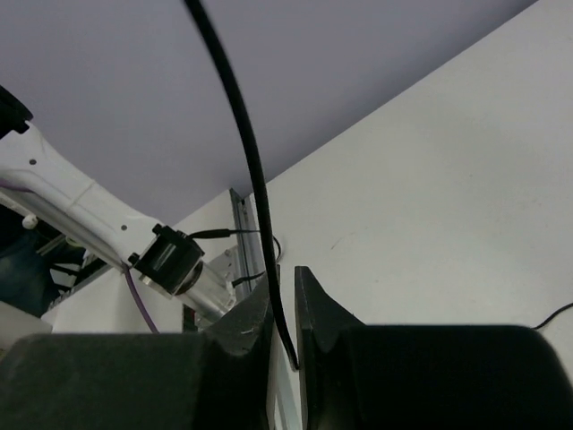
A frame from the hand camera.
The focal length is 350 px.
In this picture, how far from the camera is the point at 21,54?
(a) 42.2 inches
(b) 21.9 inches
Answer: (b)
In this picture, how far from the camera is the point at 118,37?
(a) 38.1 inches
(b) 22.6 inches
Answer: (b)
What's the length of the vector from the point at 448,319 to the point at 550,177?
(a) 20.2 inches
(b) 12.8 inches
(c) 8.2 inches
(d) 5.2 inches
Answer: (c)
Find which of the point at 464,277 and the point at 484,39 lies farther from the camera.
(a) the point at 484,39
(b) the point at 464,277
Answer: (a)
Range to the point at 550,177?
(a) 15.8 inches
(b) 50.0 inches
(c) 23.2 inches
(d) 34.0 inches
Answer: (a)
